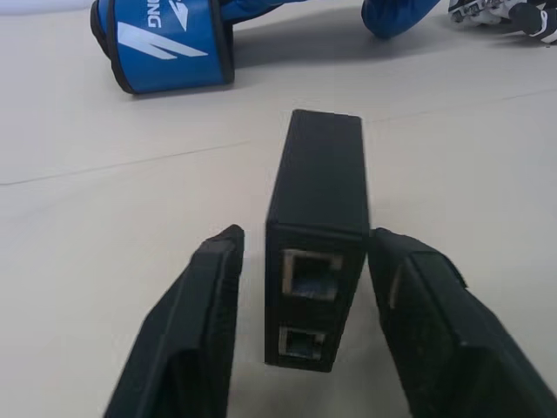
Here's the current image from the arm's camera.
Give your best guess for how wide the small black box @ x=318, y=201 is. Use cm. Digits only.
2

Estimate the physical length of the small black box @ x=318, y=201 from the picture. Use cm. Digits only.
8

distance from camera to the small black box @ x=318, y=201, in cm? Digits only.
8

